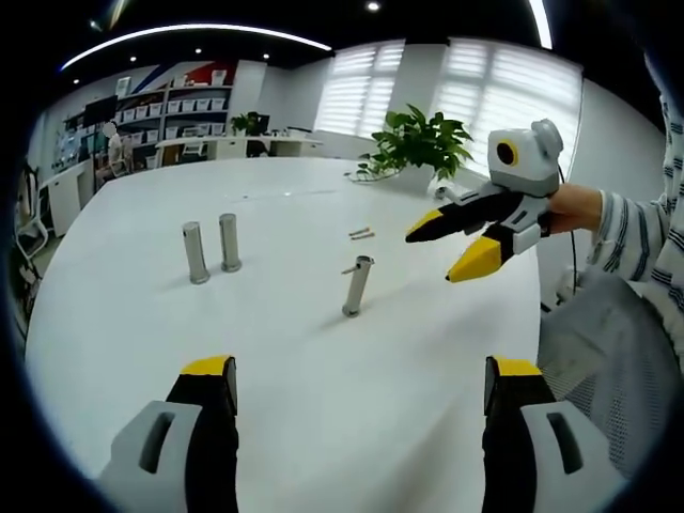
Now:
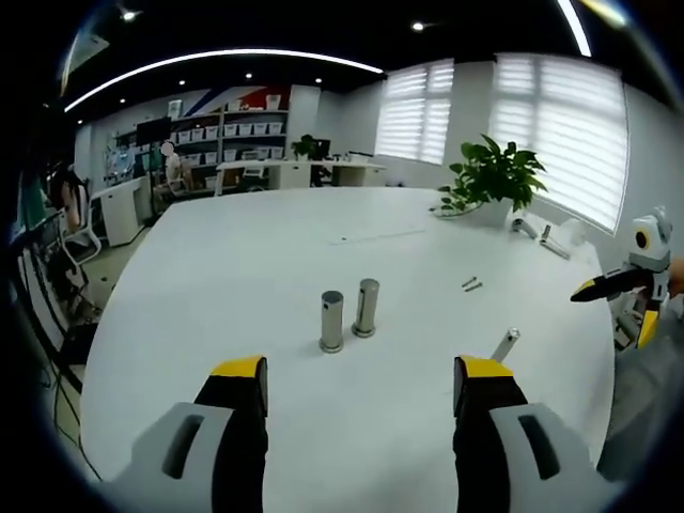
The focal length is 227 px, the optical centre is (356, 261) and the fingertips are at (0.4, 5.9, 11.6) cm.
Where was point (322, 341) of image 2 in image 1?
[191, 275]
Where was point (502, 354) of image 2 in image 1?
[360, 284]
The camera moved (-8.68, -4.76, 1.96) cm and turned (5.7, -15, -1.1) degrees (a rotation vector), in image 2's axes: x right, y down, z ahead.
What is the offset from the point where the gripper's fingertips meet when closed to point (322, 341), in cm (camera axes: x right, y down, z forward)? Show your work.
Match in image 1: (191, 275)
Lens distortion: too large to triangulate
Depth: about 21.8 cm
Right of the camera: about -3.5 cm
Down from the camera: about 8.1 cm
From the fingertips = (right, down, depth) - fingertips = (-3.5, 8.1, 21.8) - (0.4, 5.9, 11.6) = (-3.9, 2.2, 10.2) cm
Between the fingers? no
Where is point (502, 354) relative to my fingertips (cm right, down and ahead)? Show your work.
Match in image 1: (360, 284)
Lens distortion: too large to triangulate
Depth: about 17.3 cm
Right of the camera: about 14.2 cm
Down from the camera: about 9.0 cm
From the fingertips = (right, down, depth) - fingertips = (14.2, 9.0, 17.3) - (0.4, 5.9, 11.6) = (13.8, 3.1, 5.7) cm
Between the fingers? no
